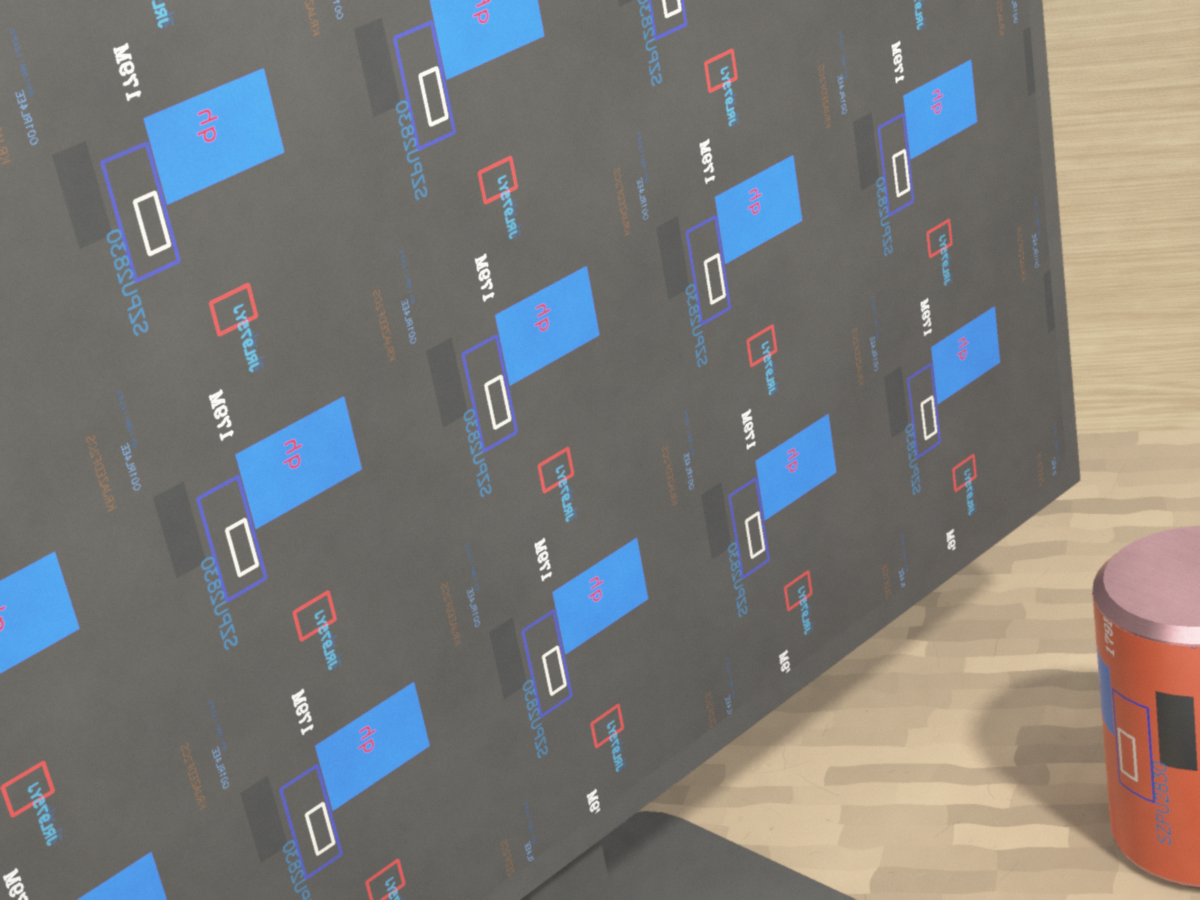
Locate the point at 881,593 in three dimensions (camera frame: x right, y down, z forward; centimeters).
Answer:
(10.2, 5.2, 81.3)

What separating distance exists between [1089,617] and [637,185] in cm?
37.2

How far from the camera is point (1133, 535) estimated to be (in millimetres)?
1007

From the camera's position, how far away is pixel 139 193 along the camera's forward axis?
557mm

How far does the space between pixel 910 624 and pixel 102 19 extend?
53.5cm

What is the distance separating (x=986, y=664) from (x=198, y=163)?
1.581 feet

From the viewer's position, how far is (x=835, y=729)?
2.997 ft

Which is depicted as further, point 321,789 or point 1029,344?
point 1029,344

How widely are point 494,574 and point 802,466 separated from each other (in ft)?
0.458

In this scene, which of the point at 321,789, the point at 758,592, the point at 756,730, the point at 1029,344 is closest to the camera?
the point at 321,789

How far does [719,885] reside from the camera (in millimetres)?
821

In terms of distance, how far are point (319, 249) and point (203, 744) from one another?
5.44 inches

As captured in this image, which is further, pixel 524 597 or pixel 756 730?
pixel 756 730

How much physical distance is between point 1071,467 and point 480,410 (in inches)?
12.55

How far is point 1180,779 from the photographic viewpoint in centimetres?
76.7

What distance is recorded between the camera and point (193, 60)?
0.559m

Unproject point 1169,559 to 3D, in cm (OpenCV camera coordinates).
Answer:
(19.8, 3.8, 77.9)

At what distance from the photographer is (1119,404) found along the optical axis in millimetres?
2481

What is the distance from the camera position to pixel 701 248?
0.705 m

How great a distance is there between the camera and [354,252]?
60.8cm

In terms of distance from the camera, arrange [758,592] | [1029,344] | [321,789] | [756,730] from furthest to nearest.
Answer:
[756,730]
[1029,344]
[758,592]
[321,789]

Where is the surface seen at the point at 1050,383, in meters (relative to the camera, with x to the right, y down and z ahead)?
(0.173, -0.025, 0.859)

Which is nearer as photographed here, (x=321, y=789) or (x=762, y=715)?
(x=321, y=789)
